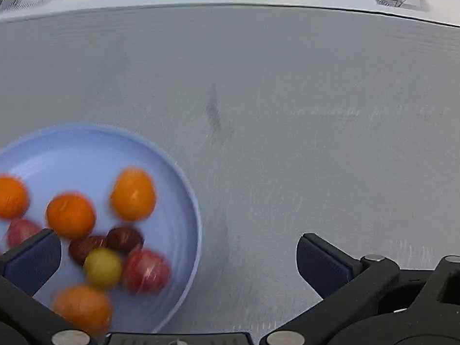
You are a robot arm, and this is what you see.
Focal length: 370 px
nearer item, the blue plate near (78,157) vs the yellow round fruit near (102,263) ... the yellow round fruit
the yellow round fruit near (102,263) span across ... 2.5 centimetres
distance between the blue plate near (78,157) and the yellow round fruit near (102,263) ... 11.3 centimetres
